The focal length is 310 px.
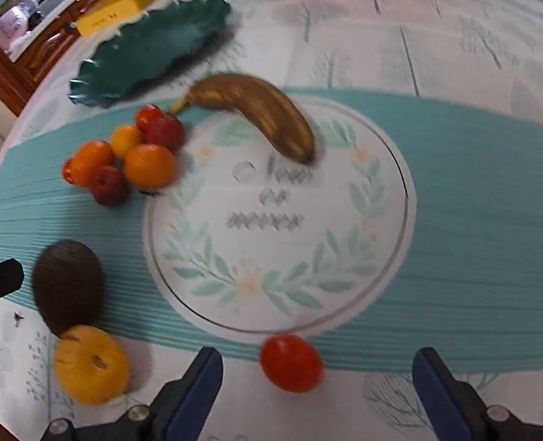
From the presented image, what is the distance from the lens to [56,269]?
0.170 meters

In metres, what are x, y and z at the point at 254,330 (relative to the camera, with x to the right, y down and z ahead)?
(-0.012, 0.067, 0.180)

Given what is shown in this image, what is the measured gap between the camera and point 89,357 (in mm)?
149

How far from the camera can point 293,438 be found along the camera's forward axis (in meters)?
0.147

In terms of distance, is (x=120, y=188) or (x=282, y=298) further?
(x=120, y=188)

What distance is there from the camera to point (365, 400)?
14.9cm

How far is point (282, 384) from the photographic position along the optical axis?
14.5 centimetres

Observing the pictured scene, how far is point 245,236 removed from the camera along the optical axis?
0.208 m

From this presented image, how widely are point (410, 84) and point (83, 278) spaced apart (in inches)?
12.33

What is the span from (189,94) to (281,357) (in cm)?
23.3

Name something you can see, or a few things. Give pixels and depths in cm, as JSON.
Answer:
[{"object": "lone red tomato", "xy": [292, 363], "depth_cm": 14.4}]

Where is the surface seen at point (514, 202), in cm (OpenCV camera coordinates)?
(18.4, -2.2, 18.1)

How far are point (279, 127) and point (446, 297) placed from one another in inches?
6.32

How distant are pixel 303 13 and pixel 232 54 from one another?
0.118 meters

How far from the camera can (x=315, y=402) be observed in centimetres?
15.4

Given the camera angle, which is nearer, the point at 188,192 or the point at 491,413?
the point at 491,413

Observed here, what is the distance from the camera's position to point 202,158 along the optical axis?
24.7 cm

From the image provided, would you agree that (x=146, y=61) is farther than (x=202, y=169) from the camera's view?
Yes
